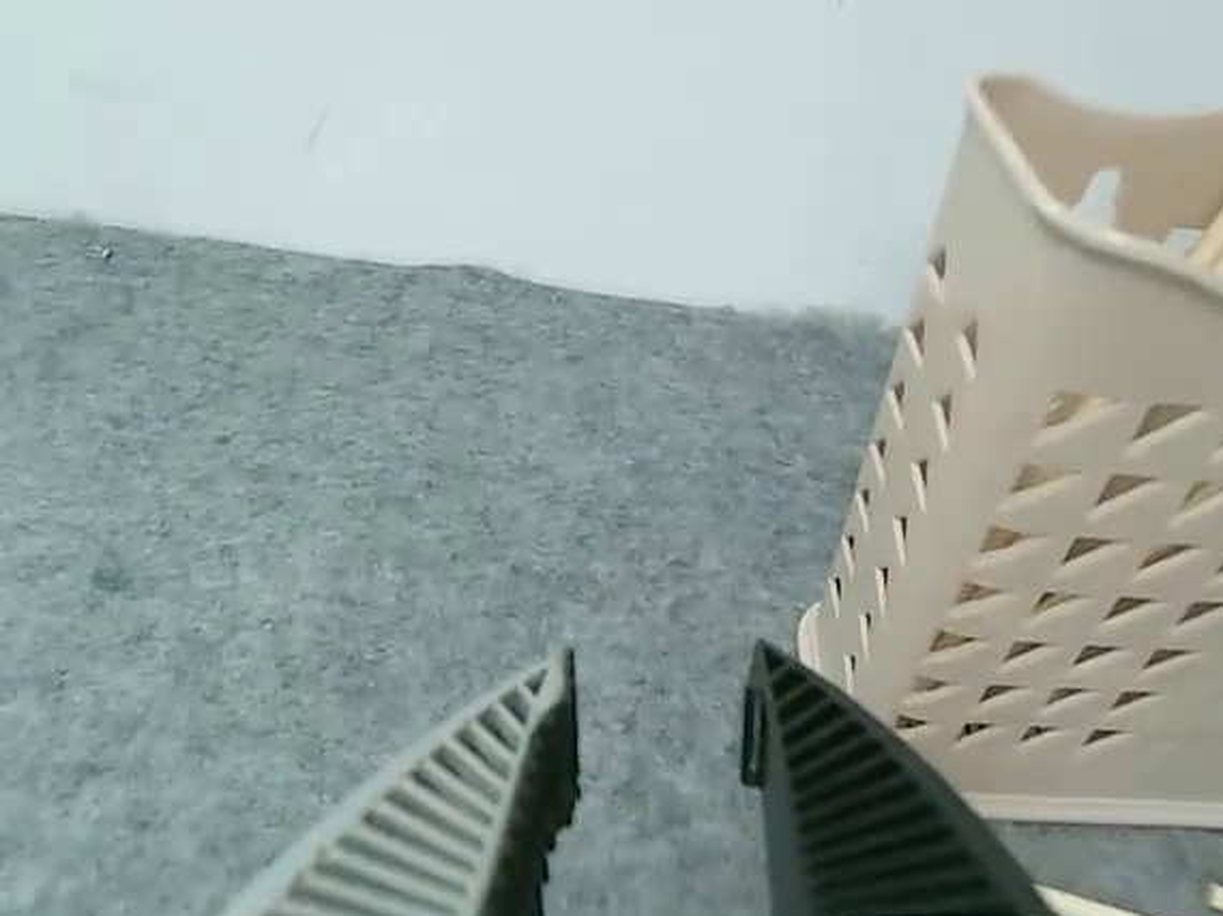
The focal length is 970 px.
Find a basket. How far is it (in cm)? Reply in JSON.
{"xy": [1116, 535], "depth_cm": 19.5}
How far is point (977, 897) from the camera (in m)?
0.083
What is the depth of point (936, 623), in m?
0.214
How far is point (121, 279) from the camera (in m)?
0.394
